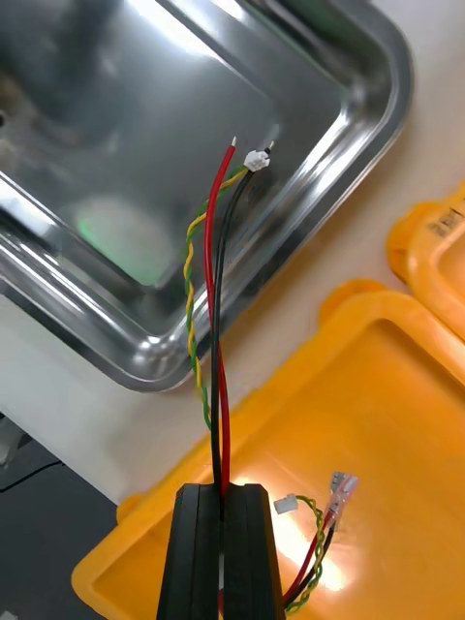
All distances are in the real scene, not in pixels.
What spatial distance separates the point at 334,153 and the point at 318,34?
0.204 feet

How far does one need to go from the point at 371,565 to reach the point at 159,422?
0.685ft

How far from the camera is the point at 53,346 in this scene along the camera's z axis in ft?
0.97

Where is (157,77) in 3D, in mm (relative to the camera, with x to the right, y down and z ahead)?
(-41, -141, 231)

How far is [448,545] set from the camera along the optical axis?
0.29 m

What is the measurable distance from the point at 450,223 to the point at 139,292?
0.19m

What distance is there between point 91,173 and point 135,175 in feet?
0.10

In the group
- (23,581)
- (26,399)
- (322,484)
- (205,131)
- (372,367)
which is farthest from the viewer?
(23,581)

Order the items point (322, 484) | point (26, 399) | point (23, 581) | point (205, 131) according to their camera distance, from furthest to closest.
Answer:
point (23, 581)
point (26, 399)
point (322, 484)
point (205, 131)

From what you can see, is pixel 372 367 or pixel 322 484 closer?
pixel 372 367

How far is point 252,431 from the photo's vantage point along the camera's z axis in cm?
21.7

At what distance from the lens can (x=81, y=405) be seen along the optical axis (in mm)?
309

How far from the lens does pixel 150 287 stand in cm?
27.0

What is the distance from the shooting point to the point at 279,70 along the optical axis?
22.0 cm

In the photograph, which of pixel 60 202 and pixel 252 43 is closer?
pixel 252 43

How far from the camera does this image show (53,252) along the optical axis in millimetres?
273

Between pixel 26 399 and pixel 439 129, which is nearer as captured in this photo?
pixel 439 129

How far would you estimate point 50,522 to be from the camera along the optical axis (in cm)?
89.2

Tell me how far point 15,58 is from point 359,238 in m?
0.25

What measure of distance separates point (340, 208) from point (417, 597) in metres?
0.32

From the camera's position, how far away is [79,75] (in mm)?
237

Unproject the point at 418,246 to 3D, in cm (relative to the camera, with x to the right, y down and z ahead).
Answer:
(8.9, -2.9, 17.5)

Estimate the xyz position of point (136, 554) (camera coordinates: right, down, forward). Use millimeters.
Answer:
(-72, 200, 309)
